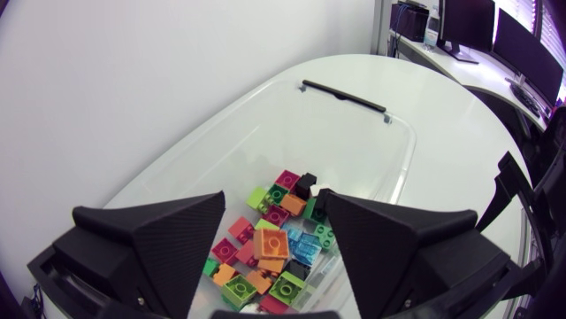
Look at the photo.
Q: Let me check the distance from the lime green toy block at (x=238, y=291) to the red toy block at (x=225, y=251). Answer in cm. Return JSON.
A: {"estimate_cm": 7.2}
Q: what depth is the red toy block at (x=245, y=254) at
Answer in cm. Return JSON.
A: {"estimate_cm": 23.6}
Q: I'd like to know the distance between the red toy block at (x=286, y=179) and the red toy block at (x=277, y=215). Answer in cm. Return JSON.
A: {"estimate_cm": 6.6}
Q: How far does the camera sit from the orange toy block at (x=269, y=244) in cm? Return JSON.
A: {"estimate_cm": 22.6}
